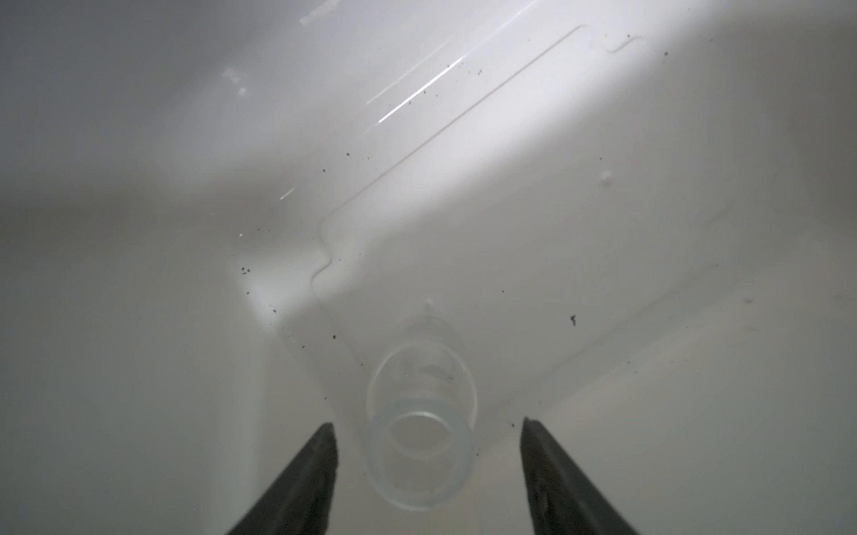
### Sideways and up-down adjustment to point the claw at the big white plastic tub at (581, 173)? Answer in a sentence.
Move 8.2 centimetres right and 5.8 centimetres up to align with the big white plastic tub.

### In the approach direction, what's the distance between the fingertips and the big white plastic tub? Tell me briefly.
Around 9.9 centimetres forward.

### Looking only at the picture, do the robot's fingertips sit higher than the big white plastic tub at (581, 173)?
No.

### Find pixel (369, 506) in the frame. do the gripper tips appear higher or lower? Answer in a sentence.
In the frame, the gripper tips appear higher than pixel (369, 506).

